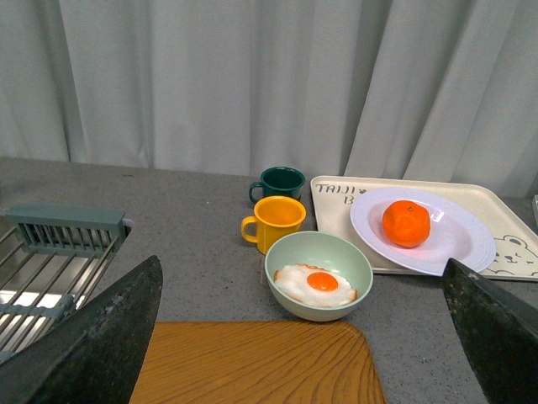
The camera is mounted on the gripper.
I need the width of the orange. Report lengths in centimeters. -> 7.0
Tell me the distance from the viewpoint to the plate. Report lengths in centimeters. -> 56.6
how far between the orange at (406, 219) and the dish rack at (59, 248)
Report lengths in centimeters. -> 59.3
